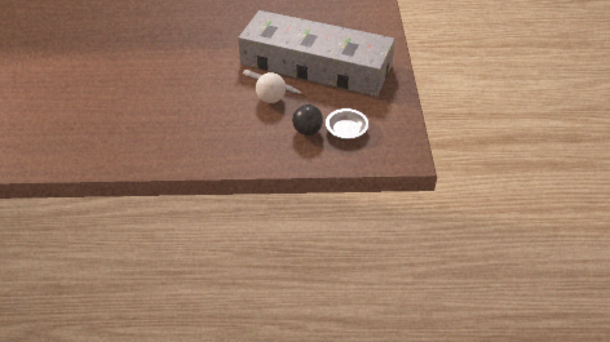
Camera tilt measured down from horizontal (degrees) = 47
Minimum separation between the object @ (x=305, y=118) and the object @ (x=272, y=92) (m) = 0.04
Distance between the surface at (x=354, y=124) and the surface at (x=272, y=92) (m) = 0.13
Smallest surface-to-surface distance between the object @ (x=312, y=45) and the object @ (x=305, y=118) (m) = 0.08
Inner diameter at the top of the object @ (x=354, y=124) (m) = 0.05
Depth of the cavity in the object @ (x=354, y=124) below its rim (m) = 0.01
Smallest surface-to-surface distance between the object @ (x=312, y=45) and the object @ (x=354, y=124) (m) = 0.05
